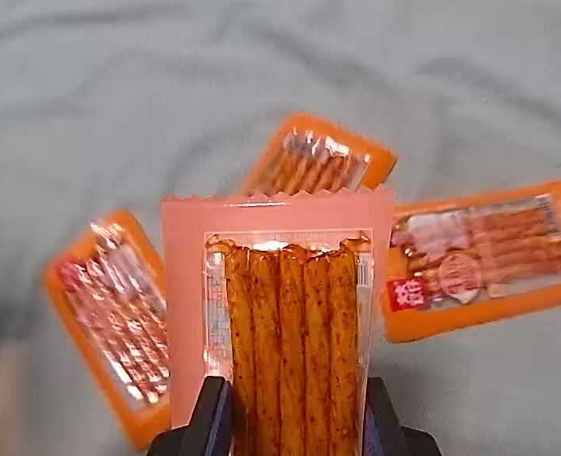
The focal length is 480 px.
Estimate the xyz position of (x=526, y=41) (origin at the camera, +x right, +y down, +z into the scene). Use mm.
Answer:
(94, -74, 164)

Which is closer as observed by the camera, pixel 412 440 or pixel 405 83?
pixel 412 440

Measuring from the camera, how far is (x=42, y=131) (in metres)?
0.187

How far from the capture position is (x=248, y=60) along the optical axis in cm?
18.0

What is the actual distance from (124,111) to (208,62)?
0.123 ft

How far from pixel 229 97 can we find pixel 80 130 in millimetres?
62

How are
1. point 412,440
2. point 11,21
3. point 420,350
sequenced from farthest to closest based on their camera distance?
point 11,21 → point 420,350 → point 412,440

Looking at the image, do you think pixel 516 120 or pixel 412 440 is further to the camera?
pixel 516 120

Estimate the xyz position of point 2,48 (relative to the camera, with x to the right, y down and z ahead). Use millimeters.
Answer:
(-149, -99, 221)

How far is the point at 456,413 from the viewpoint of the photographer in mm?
119

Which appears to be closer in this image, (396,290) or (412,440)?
(412,440)

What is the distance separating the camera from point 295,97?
6.63 inches

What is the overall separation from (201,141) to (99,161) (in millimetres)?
41

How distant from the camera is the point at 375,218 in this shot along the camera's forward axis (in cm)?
11.3

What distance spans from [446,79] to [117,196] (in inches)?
4.82

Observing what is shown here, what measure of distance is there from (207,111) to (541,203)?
0.387 ft

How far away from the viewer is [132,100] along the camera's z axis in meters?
0.183

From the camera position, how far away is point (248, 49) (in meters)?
0.182

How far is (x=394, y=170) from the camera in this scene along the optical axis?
15.0cm

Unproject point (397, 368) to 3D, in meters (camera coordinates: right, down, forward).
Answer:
(0.032, 0.038, 0.128)

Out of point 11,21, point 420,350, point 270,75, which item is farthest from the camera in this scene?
point 11,21

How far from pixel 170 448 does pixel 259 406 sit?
2.8 centimetres

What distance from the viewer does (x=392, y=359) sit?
12.9 centimetres
